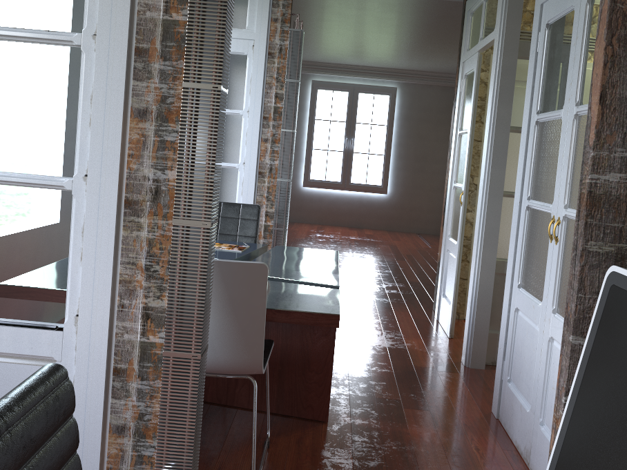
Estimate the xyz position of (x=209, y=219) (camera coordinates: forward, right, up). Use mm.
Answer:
(1799, -304, 47)

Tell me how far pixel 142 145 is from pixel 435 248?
26.9ft

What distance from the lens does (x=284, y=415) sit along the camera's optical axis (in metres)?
3.14

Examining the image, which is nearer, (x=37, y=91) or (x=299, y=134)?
(x=37, y=91)

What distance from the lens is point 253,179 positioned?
4924 millimetres

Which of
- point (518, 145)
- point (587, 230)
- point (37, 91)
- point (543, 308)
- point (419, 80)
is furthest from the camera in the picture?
point (419, 80)

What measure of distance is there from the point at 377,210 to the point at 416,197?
0.77 m

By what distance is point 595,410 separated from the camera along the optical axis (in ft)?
2.30

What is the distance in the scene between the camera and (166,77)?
1.77m

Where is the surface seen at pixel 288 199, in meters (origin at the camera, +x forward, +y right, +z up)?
(4.90, -0.20, 0.29)

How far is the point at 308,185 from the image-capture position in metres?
11.4

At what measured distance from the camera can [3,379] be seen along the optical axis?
194 centimetres

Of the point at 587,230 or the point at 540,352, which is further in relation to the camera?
the point at 540,352

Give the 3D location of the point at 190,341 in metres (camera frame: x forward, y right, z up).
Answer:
(1.85, -0.36, -0.32)

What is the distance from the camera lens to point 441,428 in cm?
313

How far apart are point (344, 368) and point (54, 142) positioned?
2.53 meters

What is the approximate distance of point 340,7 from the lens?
6.77m

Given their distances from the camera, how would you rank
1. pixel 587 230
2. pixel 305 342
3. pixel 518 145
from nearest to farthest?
pixel 587 230, pixel 305 342, pixel 518 145

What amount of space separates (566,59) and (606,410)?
2379 millimetres

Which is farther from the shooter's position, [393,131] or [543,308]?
[393,131]

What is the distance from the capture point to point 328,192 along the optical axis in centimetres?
1148

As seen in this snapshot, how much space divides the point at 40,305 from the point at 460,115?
12.6ft

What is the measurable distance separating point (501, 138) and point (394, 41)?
5.01 m
